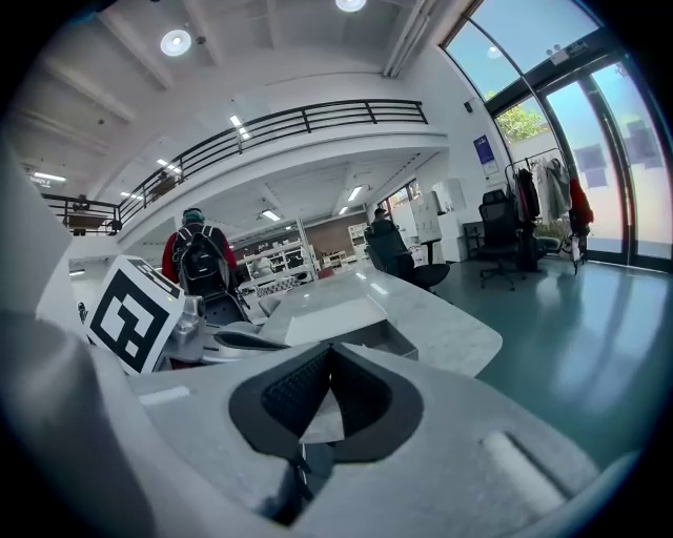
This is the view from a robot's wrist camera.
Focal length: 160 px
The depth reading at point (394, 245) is 1.8 m.
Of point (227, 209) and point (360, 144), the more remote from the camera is point (227, 209).
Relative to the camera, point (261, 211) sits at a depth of 4.1 m.
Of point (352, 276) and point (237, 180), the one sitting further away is point (237, 180).
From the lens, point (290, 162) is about 2.2 m away.
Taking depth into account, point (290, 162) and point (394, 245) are 2.0 m apart.
